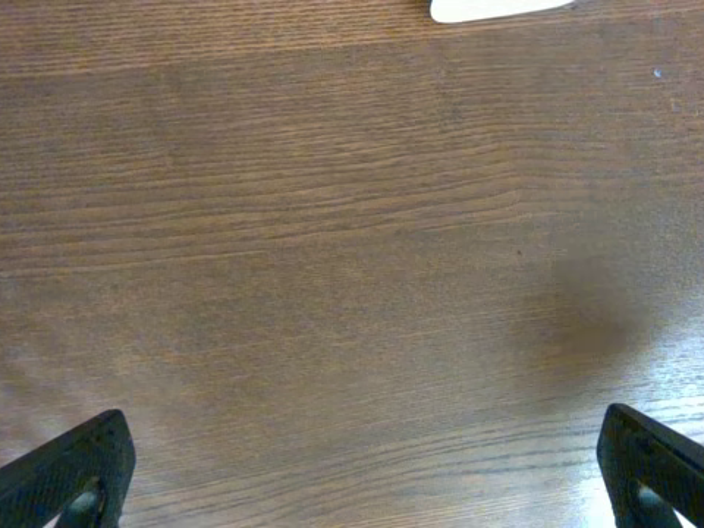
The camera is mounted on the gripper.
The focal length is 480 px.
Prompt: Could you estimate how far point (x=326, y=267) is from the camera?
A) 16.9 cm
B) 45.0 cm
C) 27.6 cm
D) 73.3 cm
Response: C

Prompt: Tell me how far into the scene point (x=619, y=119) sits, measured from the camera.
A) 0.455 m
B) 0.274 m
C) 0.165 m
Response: B

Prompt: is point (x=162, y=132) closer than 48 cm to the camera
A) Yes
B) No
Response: A

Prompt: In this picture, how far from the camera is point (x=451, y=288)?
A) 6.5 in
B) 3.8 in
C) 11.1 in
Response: C

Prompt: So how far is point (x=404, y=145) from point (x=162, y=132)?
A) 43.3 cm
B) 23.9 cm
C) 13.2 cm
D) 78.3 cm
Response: C

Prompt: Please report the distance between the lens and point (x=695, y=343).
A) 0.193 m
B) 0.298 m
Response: B

